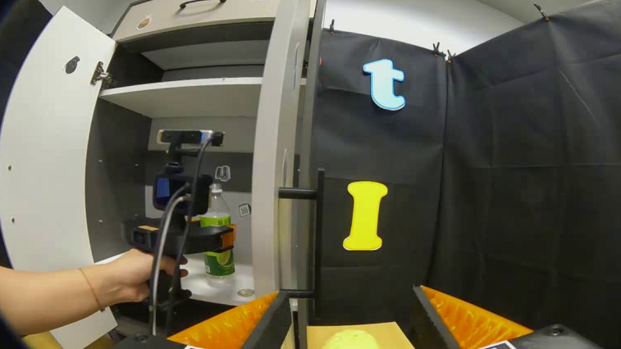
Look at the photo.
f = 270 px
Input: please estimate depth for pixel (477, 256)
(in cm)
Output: That's 80.1 cm.
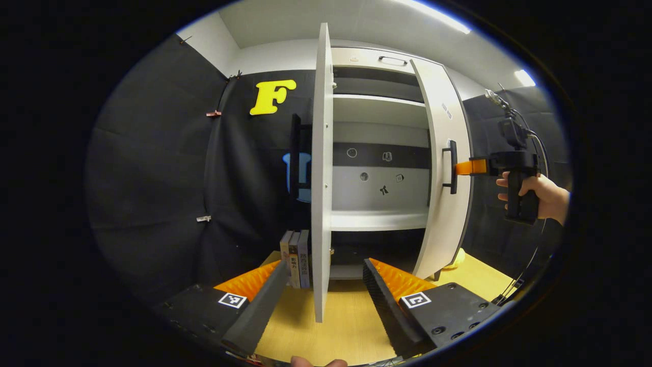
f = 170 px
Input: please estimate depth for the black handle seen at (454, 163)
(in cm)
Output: That's 31.8 cm.
